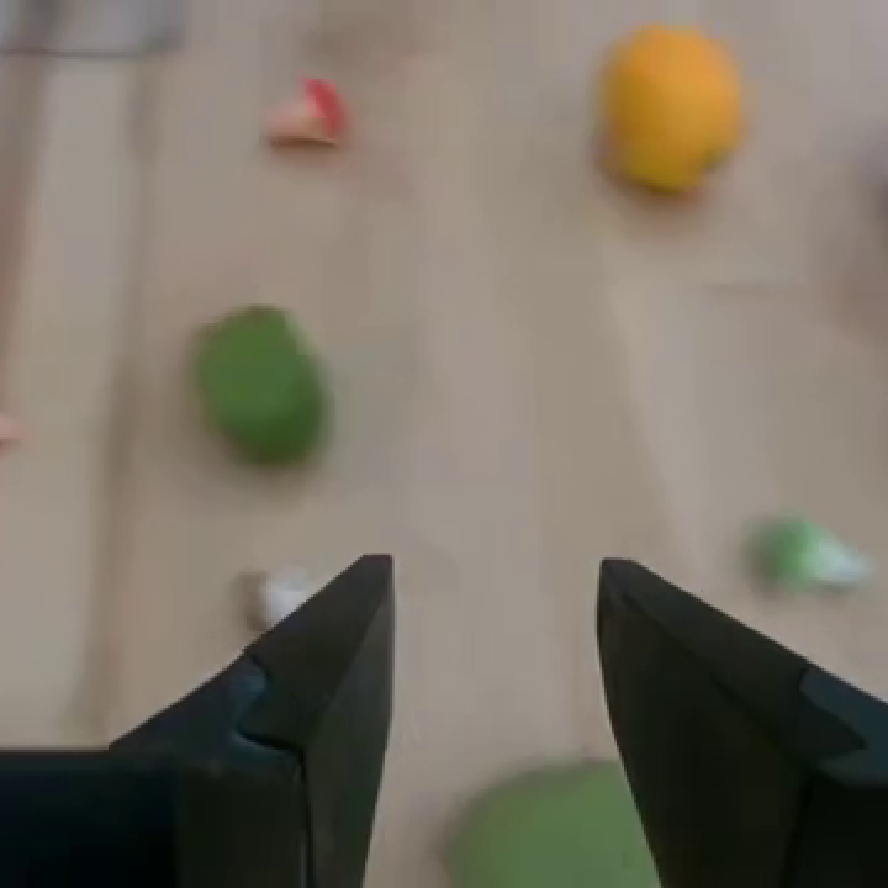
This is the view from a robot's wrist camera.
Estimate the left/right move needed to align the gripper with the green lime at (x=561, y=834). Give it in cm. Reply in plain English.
The lateral offset of the green lime at (x=561, y=834) from the gripper fingertips is 2.2 cm to the right.
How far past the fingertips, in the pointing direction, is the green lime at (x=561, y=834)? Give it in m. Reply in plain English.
Measured along the approach axis, the fingertips are short of the green lime at (x=561, y=834) by 0.059 m.
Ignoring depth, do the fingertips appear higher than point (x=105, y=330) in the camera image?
No.
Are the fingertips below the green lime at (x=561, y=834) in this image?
No.
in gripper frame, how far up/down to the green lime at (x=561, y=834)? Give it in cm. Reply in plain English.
The TCP, moving up or down in the gripper's frame to center on the green lime at (x=561, y=834), needs to go 10.7 cm down.
